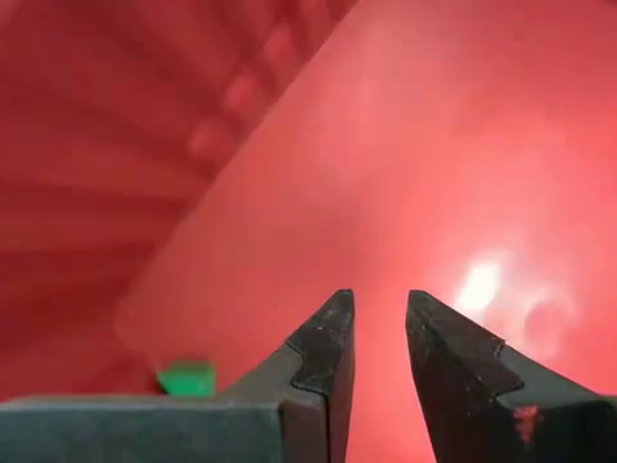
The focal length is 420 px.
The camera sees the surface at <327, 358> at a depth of 6.9 cm.
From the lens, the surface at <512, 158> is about 27.9 cm away.
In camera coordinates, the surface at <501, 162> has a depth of 28.0 cm.
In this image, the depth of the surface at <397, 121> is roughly 28.0 cm.
